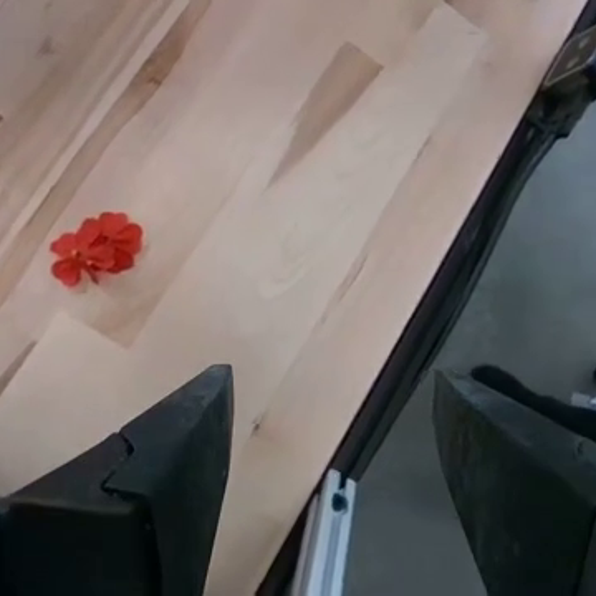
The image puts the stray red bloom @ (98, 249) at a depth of 304 millimetres.
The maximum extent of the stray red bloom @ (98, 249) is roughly 55 millimetres.
